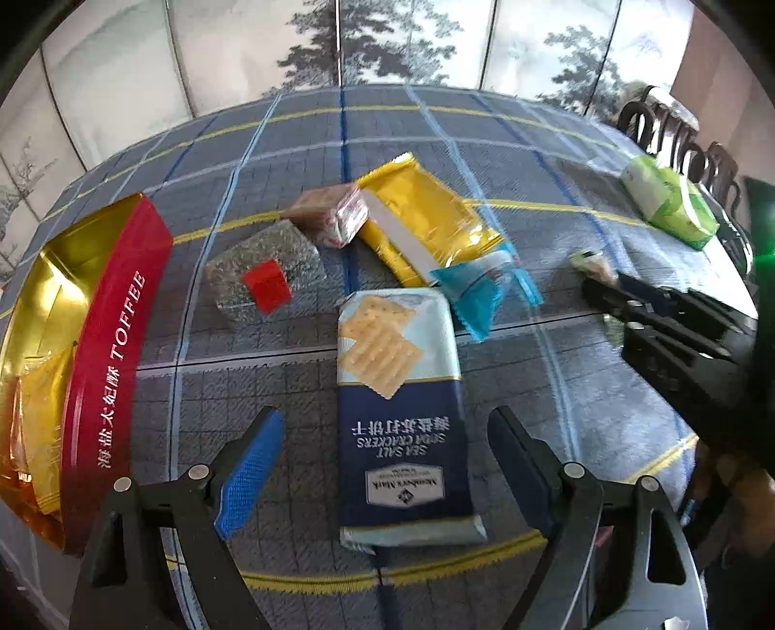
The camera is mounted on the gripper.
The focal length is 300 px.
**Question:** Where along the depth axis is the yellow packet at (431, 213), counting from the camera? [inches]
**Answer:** approx. 6.7 in

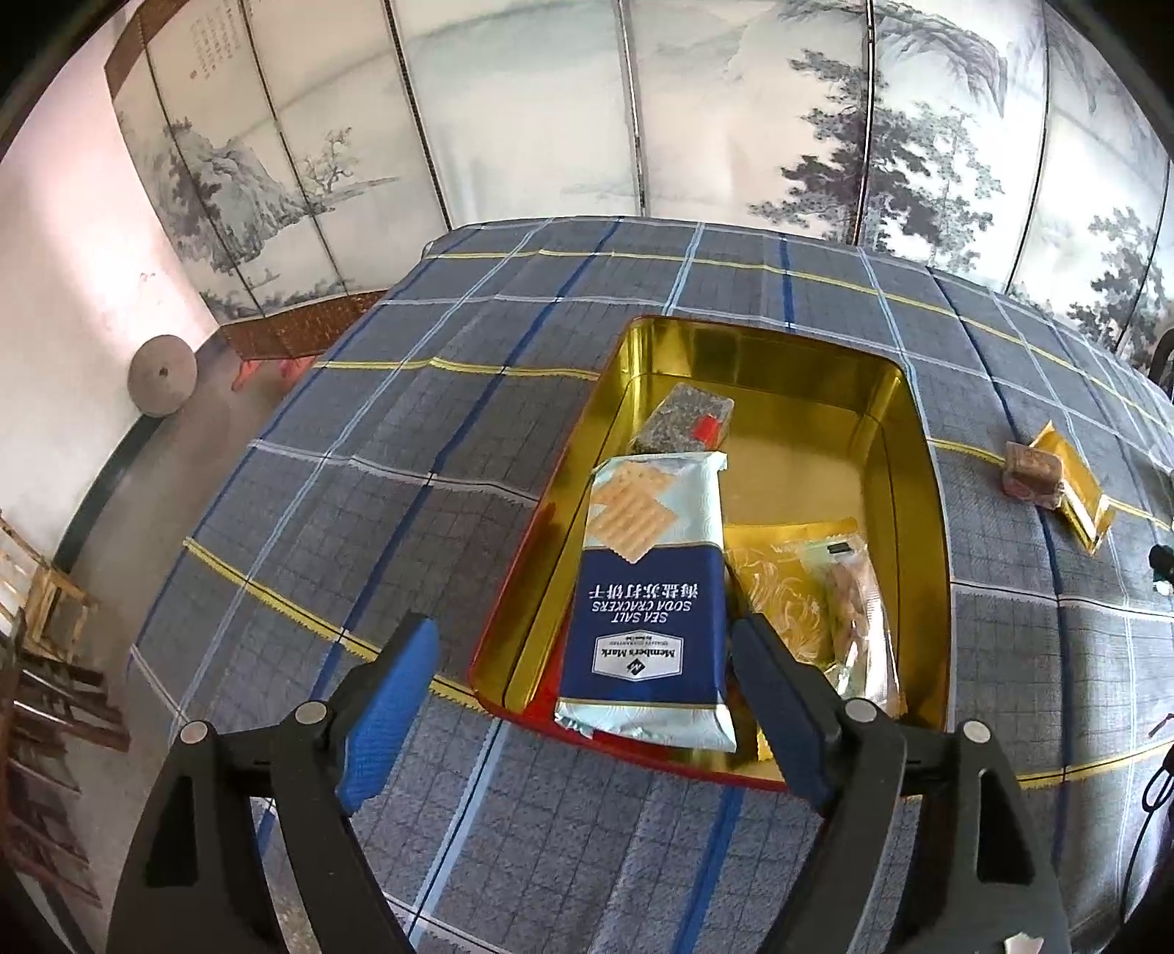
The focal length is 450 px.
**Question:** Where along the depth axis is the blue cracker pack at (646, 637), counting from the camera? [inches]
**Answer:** approx. 5.6 in

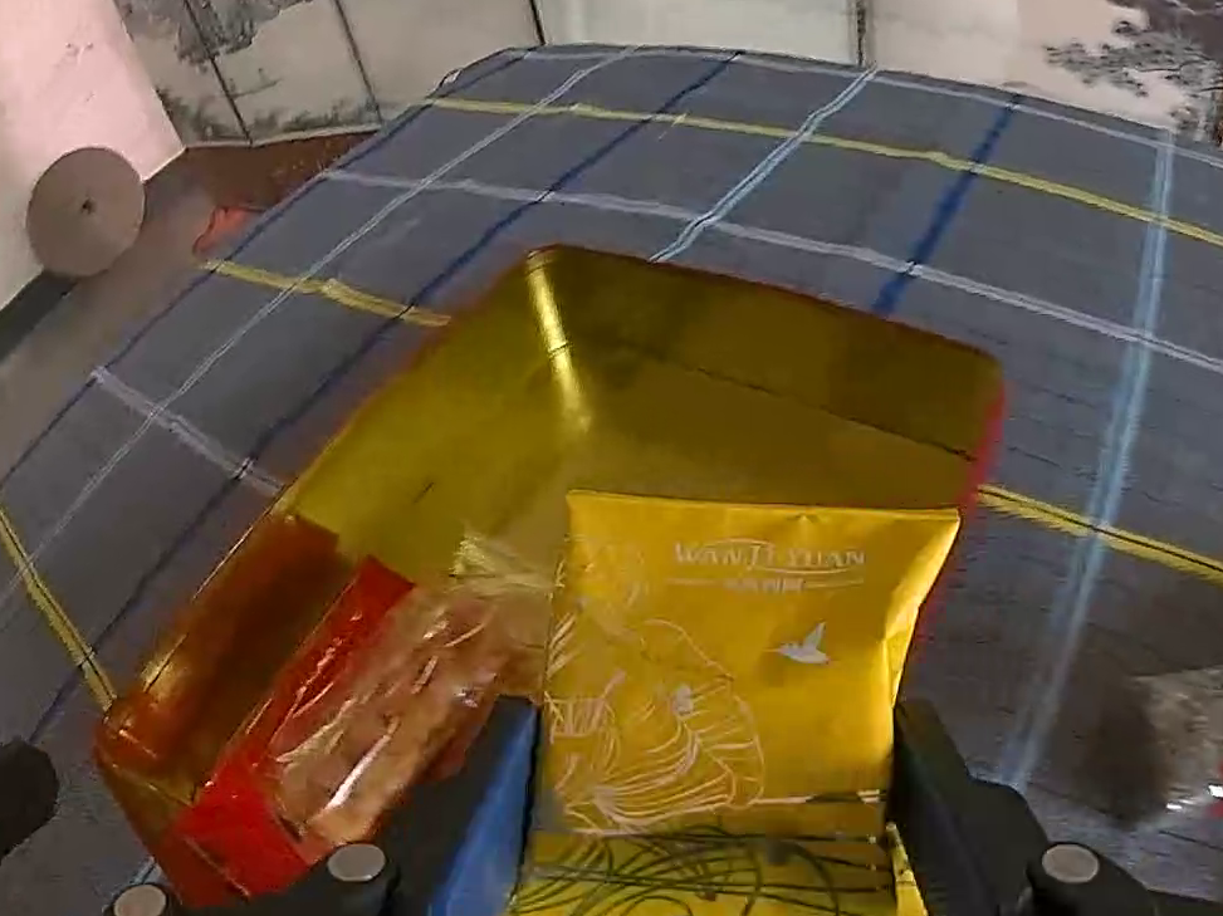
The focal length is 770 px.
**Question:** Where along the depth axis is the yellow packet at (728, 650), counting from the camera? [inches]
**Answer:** approx. 4.5 in

